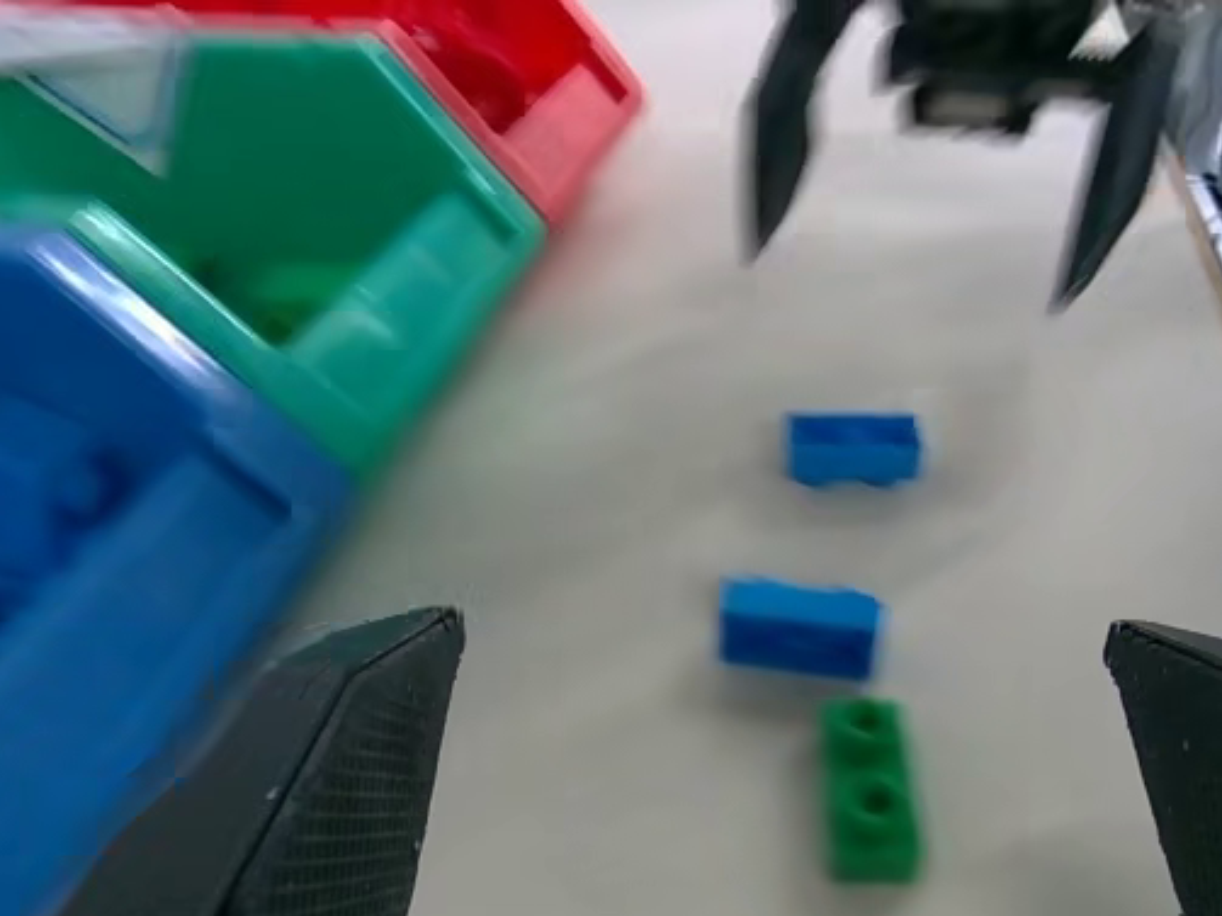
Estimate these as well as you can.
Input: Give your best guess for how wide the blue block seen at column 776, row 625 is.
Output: 17 millimeters
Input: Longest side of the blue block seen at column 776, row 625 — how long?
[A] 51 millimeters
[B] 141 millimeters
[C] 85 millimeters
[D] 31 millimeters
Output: D
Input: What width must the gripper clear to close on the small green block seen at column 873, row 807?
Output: 15 millimeters
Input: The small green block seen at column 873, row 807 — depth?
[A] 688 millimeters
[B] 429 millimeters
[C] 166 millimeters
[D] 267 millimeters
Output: C
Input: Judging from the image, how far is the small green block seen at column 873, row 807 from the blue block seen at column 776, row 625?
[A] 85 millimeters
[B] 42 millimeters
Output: B
